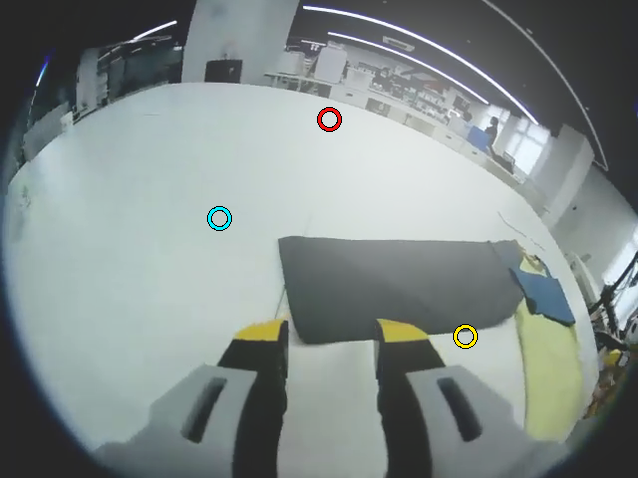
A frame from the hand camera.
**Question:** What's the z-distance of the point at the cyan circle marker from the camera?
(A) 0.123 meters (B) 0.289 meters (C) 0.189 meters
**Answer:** (C) 0.189 meters

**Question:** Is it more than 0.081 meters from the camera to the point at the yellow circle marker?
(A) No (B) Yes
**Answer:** (B) Yes

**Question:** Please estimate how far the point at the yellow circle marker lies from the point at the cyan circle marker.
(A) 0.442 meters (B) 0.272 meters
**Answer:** (B) 0.272 meters

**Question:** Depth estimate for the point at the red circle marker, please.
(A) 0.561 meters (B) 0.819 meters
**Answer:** (A) 0.561 meters

